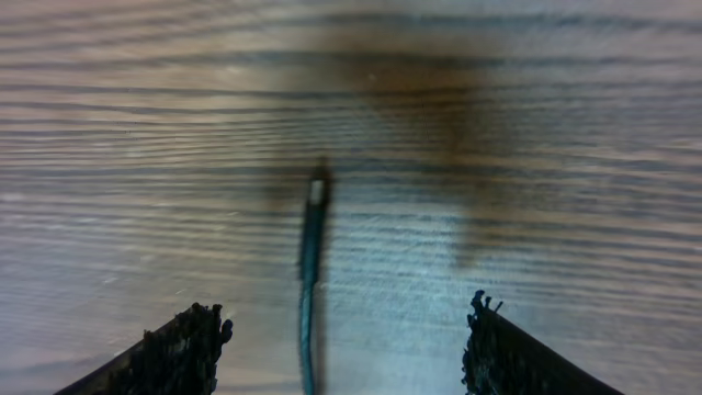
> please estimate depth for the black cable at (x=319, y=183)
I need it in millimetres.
114 millimetres
